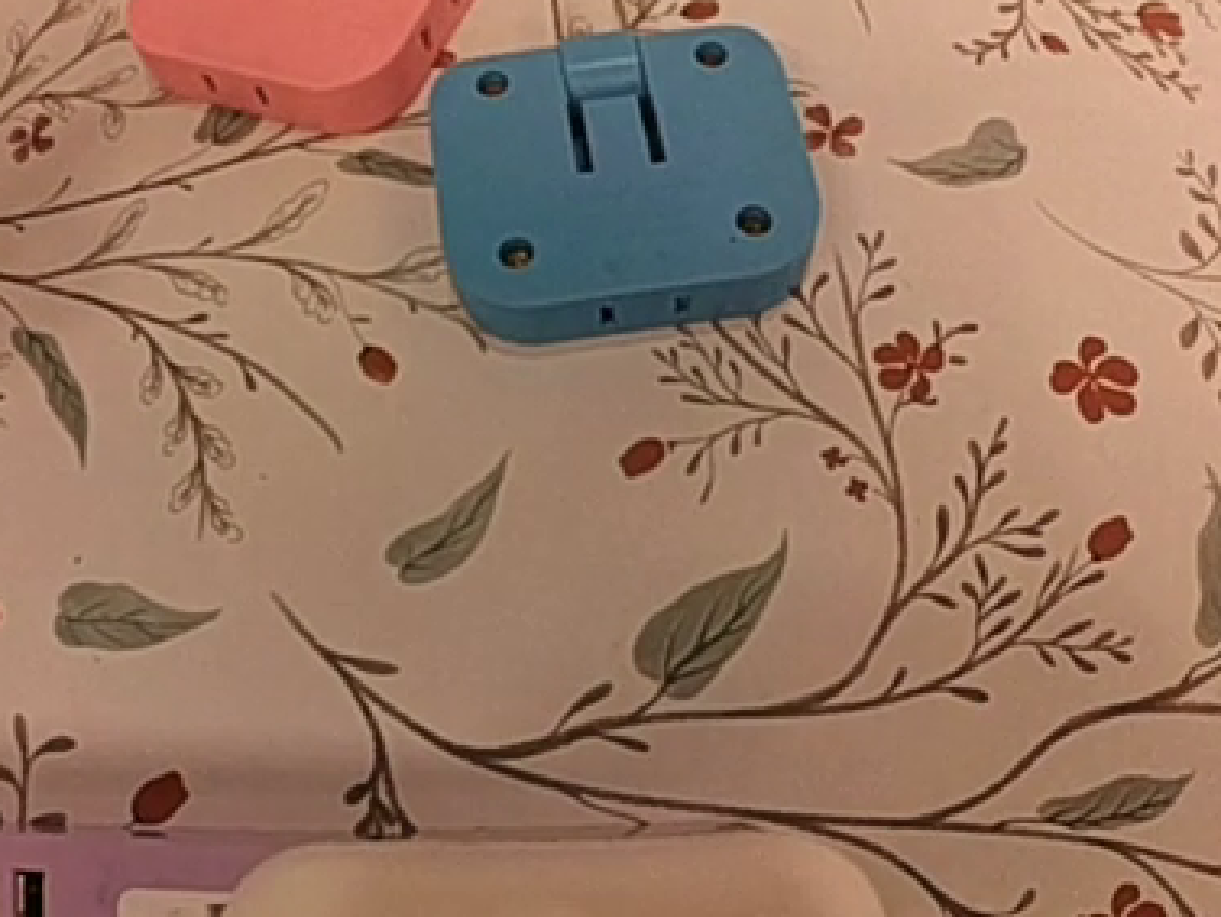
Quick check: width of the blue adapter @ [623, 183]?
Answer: Somewhere near 6.3 cm.
